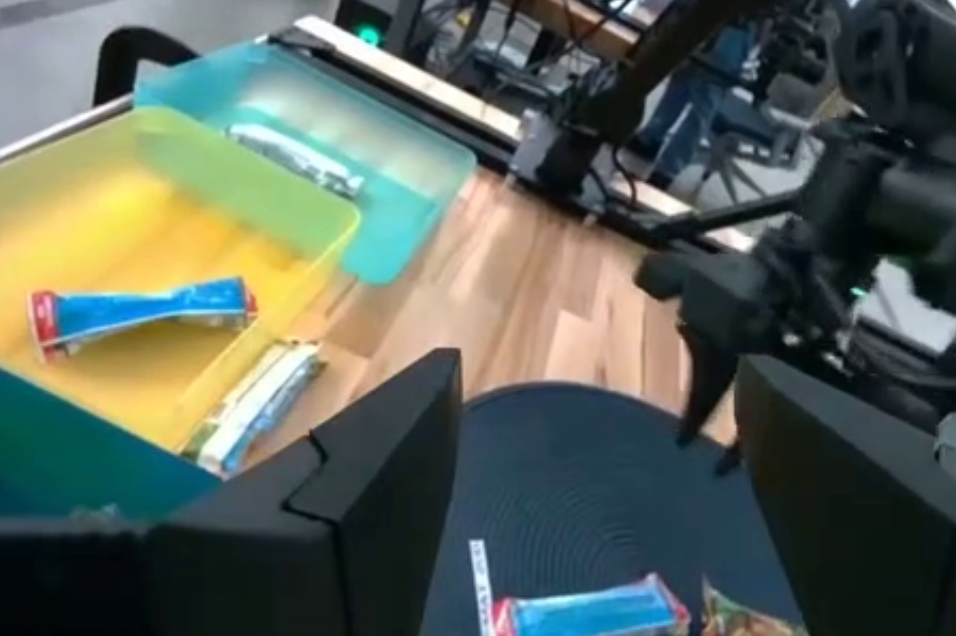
**How far forward is the blue wrapper seen at 73,319, measured from the fingertips along where the gripper points (cm)?**
I'd say 27.7 cm.

**am i left of the blue wrapper seen at 73,319**
No.

